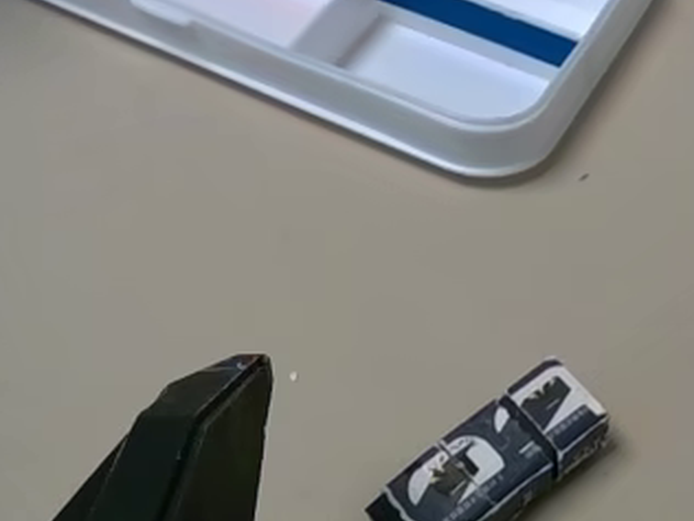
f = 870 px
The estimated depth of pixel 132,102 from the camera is 22.2 cm.
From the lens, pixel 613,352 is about 16.6 cm away.
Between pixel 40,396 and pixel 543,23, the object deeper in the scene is pixel 543,23.
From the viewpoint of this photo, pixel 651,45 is 21.3 cm away.
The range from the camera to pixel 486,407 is 15.1 cm.
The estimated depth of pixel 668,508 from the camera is 14.7 cm.
